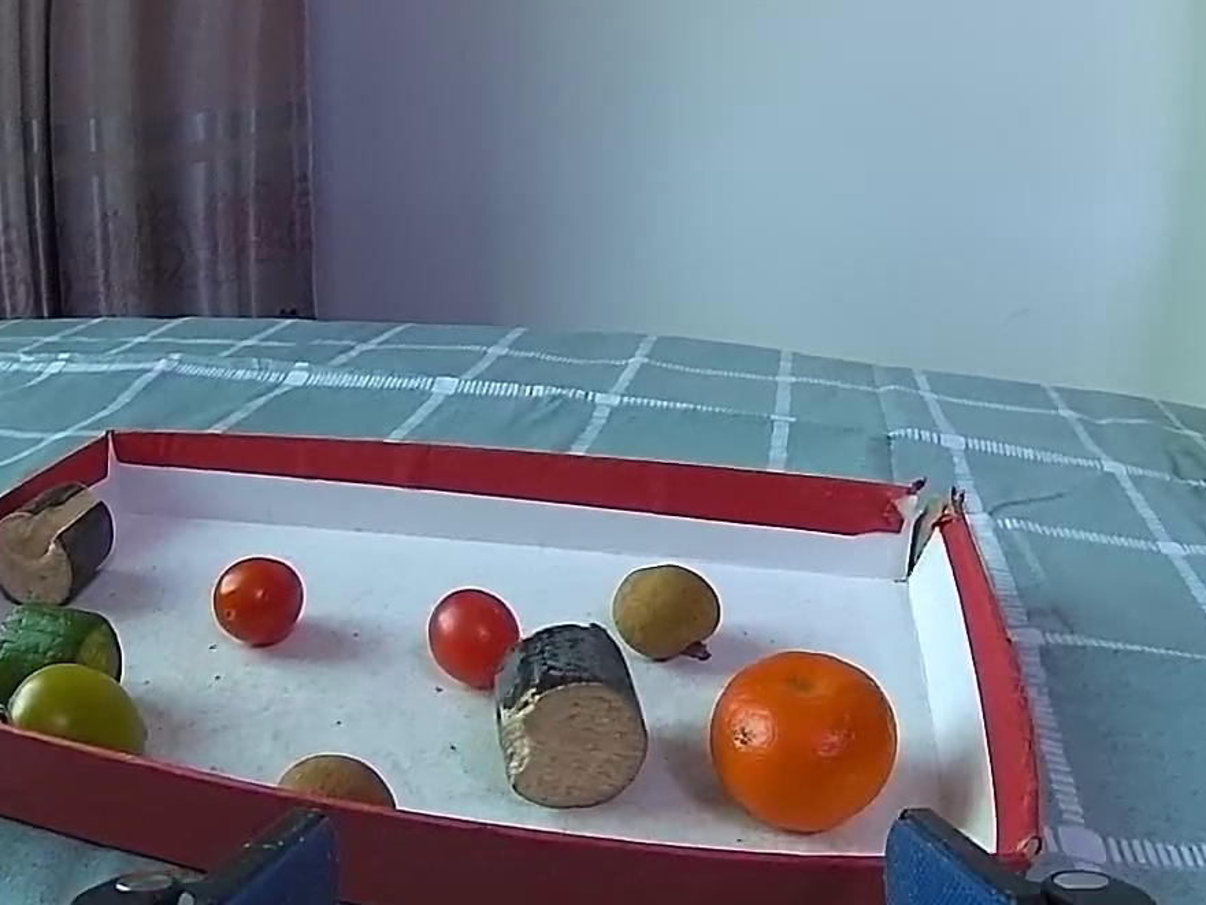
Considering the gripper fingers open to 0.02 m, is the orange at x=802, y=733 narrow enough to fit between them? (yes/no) No
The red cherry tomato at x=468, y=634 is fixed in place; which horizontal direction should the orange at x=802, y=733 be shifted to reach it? Left
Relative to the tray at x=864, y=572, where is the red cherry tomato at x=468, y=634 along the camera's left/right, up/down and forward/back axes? 0.127 m to the left, 0.018 m down, 0.071 m back
